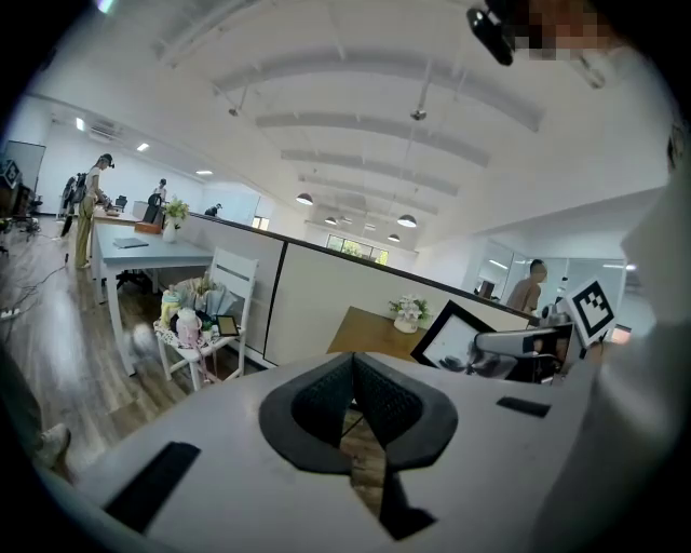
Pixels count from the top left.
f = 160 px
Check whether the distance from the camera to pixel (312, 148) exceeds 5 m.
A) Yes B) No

B)

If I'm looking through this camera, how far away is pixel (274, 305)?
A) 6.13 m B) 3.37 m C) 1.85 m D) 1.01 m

D)

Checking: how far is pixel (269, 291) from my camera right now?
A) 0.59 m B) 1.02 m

B)

